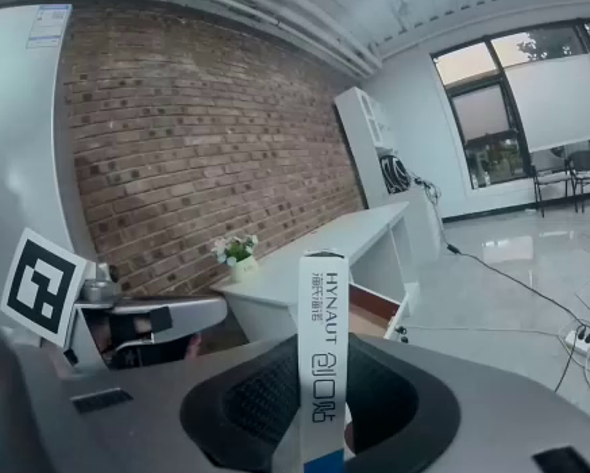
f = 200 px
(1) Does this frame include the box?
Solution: Yes.
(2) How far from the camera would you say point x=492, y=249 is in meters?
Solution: Around 1.37m.
